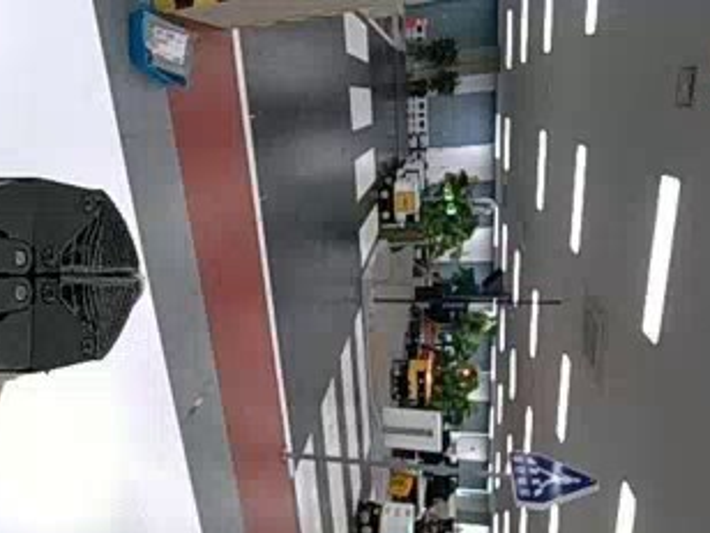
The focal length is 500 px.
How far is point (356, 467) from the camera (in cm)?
653.8
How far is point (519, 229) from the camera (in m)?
10.37
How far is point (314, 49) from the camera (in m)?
4.66
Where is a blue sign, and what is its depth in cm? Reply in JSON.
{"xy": [549, 483], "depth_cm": 300.8}
